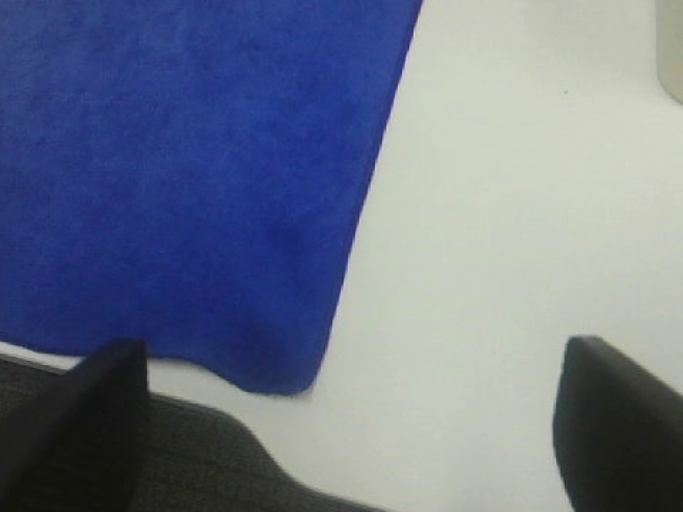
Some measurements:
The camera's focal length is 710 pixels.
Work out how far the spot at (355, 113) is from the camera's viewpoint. 46.7 cm.
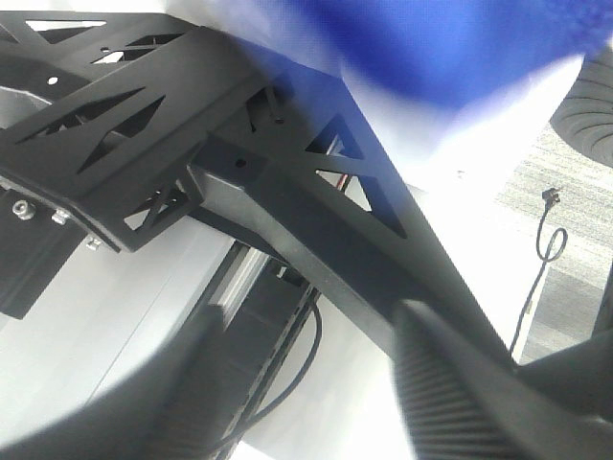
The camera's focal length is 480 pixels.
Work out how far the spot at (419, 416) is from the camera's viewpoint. 10.1 cm.
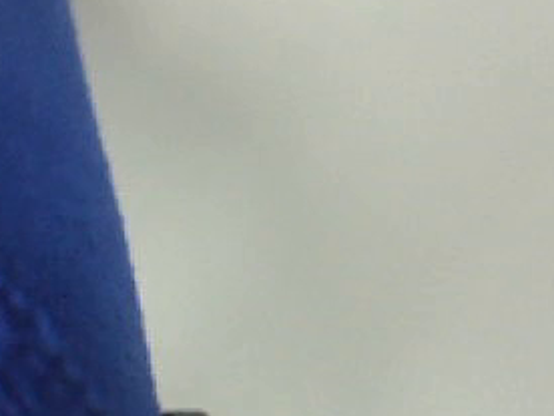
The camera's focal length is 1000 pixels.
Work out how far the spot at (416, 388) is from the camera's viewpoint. 36.6 cm.
